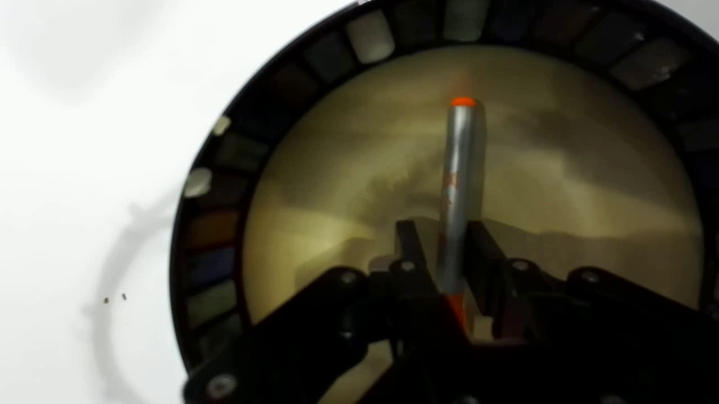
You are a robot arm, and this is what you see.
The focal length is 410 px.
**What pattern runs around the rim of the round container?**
A mosaic of small tiles in different colours

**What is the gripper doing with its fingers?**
It has its black fingers on either side of a silver pen-like stick with orange ends.

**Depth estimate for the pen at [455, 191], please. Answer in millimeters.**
161 millimetres

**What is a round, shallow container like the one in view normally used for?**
Holding food or small items

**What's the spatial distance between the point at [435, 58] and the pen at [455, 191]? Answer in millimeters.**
50 millimetres

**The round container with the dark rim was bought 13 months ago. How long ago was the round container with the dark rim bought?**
13 months ago

